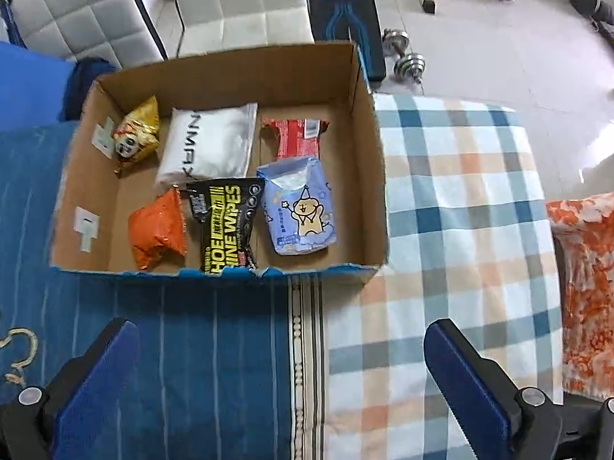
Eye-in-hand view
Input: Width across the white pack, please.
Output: I'd say 11 cm.
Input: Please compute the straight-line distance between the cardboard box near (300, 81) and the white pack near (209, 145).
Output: That's roughly 14 cm.
